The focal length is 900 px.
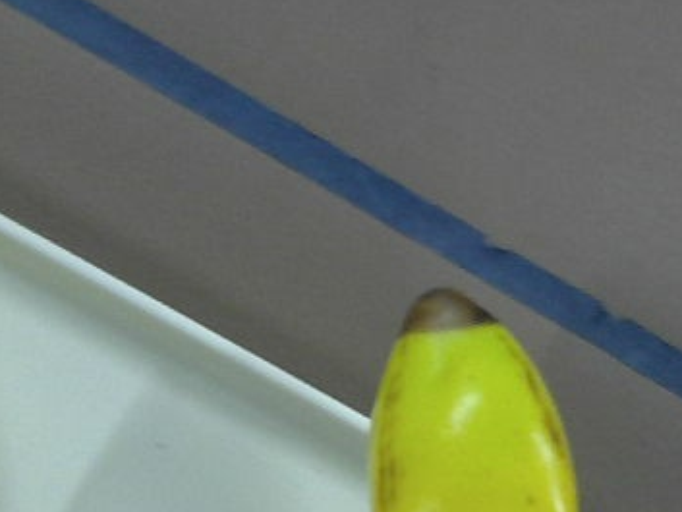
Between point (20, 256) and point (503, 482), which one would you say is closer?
point (503, 482)

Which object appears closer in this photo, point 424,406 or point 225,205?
point 424,406

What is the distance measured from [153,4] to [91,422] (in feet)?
0.298

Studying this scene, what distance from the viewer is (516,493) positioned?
0.132 metres

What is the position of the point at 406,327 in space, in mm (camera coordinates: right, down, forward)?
(11, 12, 153)

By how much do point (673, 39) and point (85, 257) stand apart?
0.146 m

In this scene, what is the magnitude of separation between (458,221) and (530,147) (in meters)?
0.025

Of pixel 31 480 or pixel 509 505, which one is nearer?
pixel 509 505

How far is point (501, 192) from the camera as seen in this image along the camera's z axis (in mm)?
204

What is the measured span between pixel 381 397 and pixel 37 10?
0.116 metres

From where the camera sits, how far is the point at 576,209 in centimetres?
20.5

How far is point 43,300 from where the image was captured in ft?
0.616

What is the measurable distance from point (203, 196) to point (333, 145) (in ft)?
0.100

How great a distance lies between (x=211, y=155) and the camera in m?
0.199

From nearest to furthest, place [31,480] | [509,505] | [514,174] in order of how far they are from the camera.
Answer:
1. [509,505]
2. [31,480]
3. [514,174]

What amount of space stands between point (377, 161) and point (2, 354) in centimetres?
8.7

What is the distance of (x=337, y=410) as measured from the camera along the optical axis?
182 millimetres

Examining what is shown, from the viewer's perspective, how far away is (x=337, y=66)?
8.07 inches

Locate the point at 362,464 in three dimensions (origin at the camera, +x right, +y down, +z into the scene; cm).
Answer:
(0.4, 4.4, 18.7)

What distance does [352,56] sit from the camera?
0.206m

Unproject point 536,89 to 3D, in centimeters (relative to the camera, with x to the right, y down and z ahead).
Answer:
(4.6, -3.9, 20.9)

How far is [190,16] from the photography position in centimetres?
20.3

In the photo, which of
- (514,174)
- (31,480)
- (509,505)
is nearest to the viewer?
(509,505)
